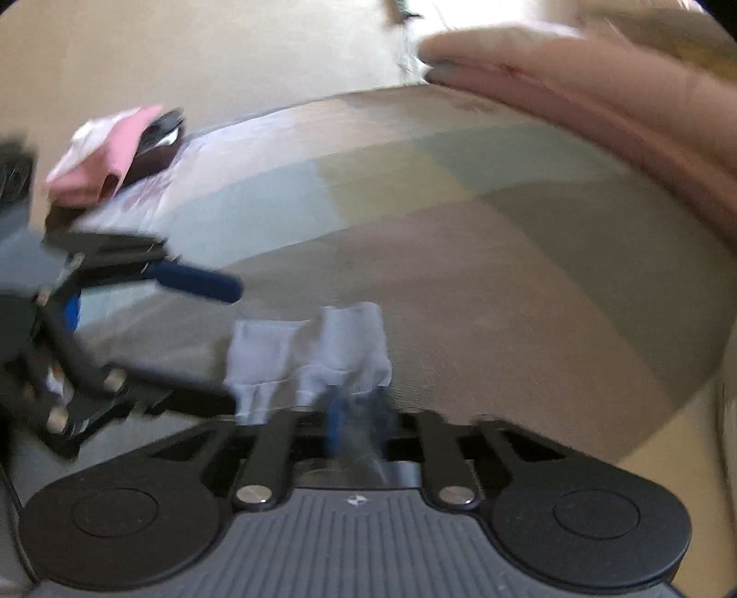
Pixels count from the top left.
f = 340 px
What depth does the camera see pixel x=105, y=110 at, in centimetres? Return JSON.

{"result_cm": 89.1}

I wonder if pixel x=180, y=107 is further away from the camera than pixel x=299, y=292. Return JSON.

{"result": true}

State how much farther from the camera pixel x=584, y=341 is than pixel x=492, y=452. Answer in centimetres. Return JSON.

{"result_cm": 10.1}

Is pixel x=410, y=279 nearer the camera than pixel x=348, y=339, or is it the reverse? Return JSON.

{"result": "pixel x=348, y=339"}

Calculate the distance from pixel x=584, y=341 to pixel x=299, y=292. Answer in centimetres. Return JSON.

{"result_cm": 18.9}

